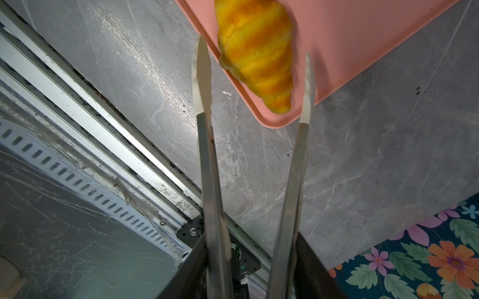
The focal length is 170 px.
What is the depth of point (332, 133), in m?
0.267
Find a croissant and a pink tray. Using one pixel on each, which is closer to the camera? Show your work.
Croissant: pixel (255, 32), depth ≈ 15.4 cm
Pink tray: pixel (348, 32), depth ≈ 20.6 cm
Compare the depths: 15.4 < 20.6
Answer: croissant
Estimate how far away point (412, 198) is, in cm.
36.0
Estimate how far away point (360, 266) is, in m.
0.458
